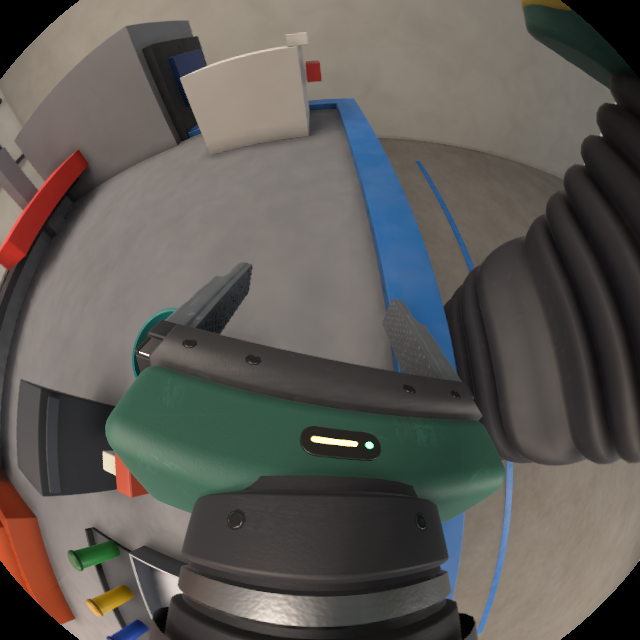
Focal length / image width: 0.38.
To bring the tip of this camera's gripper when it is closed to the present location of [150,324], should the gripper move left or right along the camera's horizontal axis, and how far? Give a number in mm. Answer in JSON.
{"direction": "left", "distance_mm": 134}

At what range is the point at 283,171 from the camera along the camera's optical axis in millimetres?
373

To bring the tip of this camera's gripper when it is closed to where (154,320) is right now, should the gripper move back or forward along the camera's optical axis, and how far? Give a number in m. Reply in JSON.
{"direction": "back", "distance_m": 0.026}

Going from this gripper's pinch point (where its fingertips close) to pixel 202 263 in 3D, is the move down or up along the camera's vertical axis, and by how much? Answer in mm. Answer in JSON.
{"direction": "up", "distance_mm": 59}

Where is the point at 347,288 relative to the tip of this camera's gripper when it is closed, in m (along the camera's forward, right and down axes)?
(0.081, 0.030, -0.015)

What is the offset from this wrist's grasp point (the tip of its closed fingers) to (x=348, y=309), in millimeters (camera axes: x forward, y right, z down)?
(71, 30, 8)

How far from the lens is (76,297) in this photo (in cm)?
31.7

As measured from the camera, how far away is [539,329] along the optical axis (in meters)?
0.18

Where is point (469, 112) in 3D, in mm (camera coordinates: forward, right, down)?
(1489, 1553, -2155)

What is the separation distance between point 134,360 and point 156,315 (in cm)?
3.9

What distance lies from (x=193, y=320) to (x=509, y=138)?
11.362 feet

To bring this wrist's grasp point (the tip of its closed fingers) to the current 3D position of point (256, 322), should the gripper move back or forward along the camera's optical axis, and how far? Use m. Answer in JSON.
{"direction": "forward", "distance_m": 0.074}

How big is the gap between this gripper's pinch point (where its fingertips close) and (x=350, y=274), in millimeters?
101

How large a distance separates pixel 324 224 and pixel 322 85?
229.4 cm

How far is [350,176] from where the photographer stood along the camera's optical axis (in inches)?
13.86

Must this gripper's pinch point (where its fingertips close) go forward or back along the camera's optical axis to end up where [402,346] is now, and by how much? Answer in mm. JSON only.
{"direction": "back", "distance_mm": 36}

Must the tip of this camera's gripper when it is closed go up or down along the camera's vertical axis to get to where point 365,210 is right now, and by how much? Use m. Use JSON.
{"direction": "up", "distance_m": 0.136}

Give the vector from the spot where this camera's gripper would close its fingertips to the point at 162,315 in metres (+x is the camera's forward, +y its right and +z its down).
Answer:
(-0.025, -0.122, 0.016)

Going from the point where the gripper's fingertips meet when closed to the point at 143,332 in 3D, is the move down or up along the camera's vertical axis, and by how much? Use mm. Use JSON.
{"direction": "down", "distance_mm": 29}

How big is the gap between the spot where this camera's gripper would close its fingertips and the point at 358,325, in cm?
7.9
